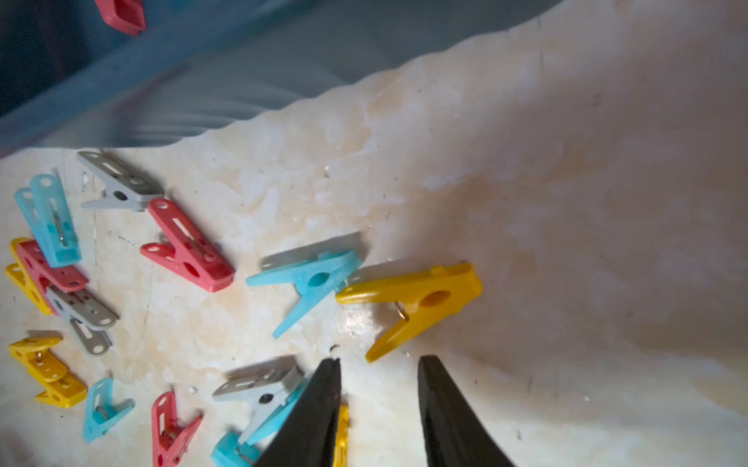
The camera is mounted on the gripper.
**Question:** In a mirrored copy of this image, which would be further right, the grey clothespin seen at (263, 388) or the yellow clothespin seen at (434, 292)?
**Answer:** the grey clothespin

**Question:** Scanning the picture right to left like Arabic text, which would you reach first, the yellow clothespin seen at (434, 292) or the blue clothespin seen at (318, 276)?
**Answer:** the yellow clothespin

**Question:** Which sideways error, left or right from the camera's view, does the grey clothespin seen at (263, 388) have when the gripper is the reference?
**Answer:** left

